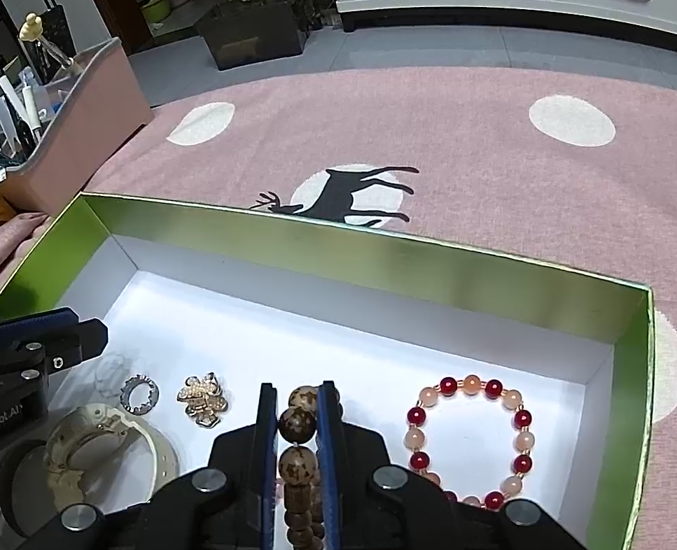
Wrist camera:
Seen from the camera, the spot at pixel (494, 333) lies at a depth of 16.2 centimetres.
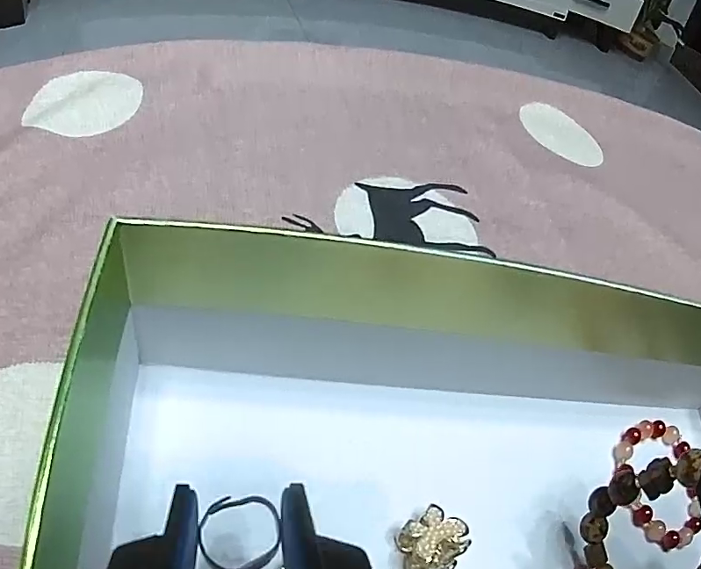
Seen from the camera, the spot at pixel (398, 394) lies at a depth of 19.6 centimetres.
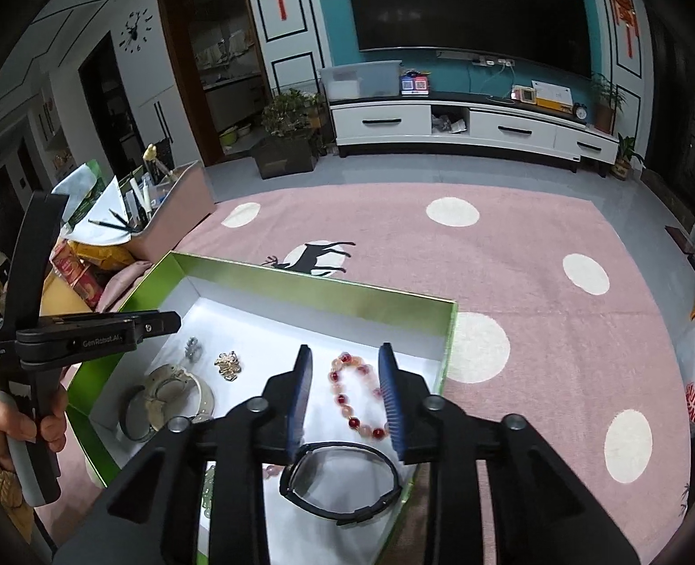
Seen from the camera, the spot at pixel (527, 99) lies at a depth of 120.7 centimetres.
